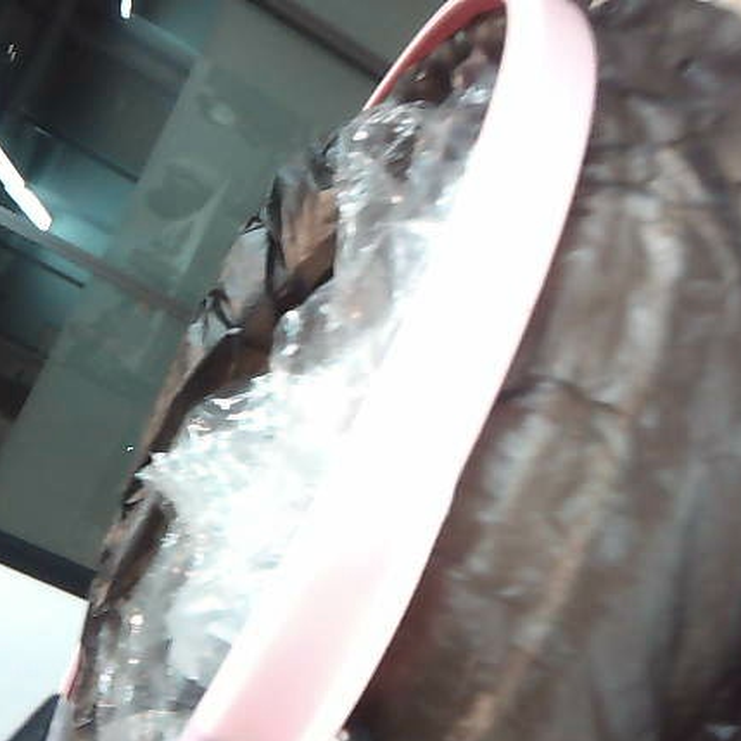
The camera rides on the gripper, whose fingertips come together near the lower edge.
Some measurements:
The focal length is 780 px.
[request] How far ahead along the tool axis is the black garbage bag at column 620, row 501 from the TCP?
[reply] 0.9 inches
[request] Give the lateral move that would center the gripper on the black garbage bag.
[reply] right: 2.2 inches
